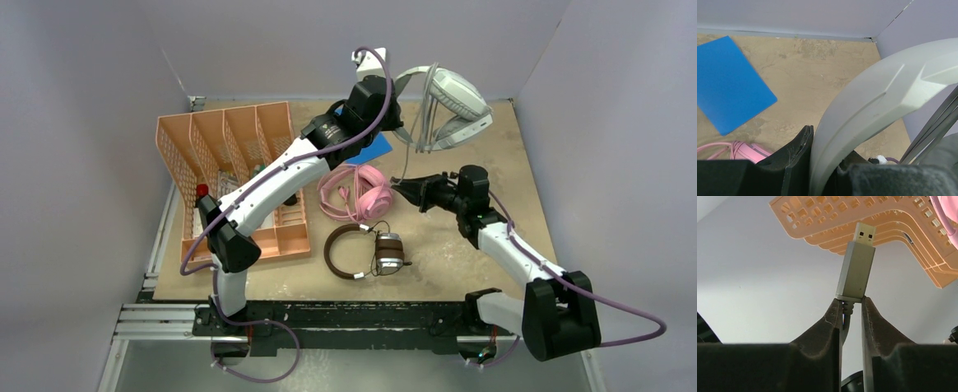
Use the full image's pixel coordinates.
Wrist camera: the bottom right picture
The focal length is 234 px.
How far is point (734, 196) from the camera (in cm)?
85.4
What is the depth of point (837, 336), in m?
0.086
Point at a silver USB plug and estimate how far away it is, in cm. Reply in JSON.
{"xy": [857, 265], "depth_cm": 14.0}
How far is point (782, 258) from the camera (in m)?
0.868
